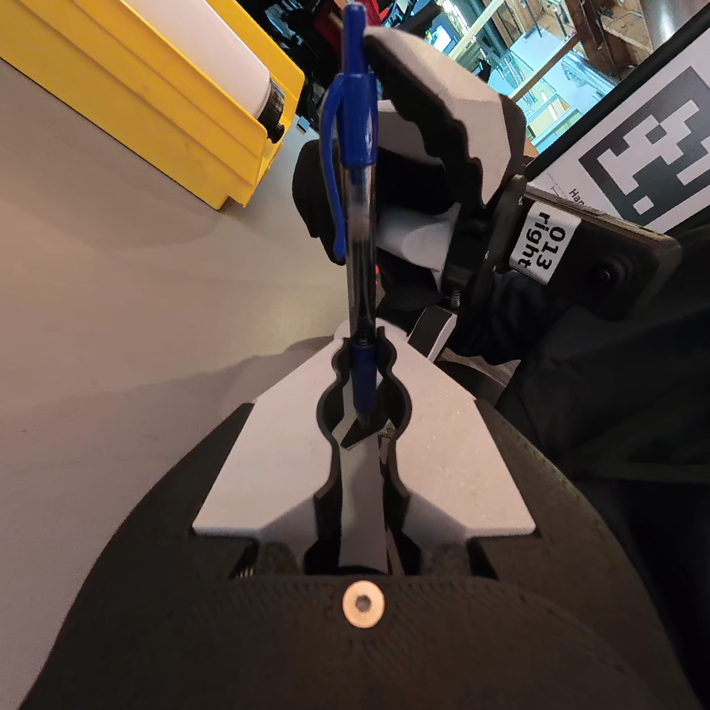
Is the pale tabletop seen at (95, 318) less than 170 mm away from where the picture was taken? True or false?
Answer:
False
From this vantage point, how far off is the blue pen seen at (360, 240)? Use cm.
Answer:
10.0 cm
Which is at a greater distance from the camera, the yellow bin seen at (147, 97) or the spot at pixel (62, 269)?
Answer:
The yellow bin seen at (147, 97)
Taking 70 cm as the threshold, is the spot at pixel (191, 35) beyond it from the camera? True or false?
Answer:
False
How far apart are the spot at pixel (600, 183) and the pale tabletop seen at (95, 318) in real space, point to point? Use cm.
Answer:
69.3 cm
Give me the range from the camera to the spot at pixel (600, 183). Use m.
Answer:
0.542 m
